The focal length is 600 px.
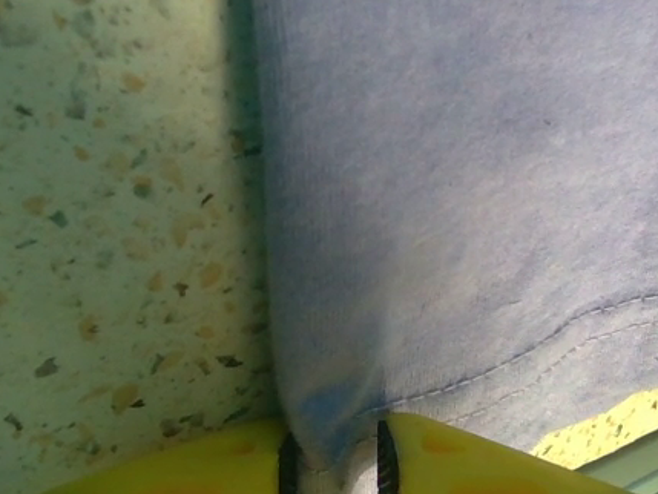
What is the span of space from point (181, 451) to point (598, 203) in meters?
0.078

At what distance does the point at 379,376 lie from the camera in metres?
0.093

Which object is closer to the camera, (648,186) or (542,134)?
(542,134)

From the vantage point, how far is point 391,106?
72mm

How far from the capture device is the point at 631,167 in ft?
0.339

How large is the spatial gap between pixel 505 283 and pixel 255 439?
1.87 inches

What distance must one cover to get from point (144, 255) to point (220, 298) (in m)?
0.012

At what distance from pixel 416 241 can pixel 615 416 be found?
10.0 centimetres

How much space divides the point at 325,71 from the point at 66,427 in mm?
53

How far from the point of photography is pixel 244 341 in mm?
81

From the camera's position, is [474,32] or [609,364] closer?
[474,32]

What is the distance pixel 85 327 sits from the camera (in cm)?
6.8

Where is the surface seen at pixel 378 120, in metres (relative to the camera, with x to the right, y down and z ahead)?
(0.006, -0.015, 0.072)

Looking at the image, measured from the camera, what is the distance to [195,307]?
74mm

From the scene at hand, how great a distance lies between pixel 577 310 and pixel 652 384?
0.054 meters

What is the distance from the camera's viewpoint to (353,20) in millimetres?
65

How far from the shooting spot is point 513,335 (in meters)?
0.107

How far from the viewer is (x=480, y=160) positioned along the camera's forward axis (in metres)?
0.084

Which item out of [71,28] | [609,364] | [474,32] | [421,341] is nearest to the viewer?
[71,28]

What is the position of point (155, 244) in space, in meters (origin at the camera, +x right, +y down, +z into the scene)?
(-0.020, 0.000, 0.068)

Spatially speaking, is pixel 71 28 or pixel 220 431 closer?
pixel 71 28

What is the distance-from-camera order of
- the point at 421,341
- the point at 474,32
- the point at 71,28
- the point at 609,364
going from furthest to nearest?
1. the point at 609,364
2. the point at 421,341
3. the point at 474,32
4. the point at 71,28

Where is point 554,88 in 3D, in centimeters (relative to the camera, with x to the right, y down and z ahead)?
(3.3, -2.3, 8.5)
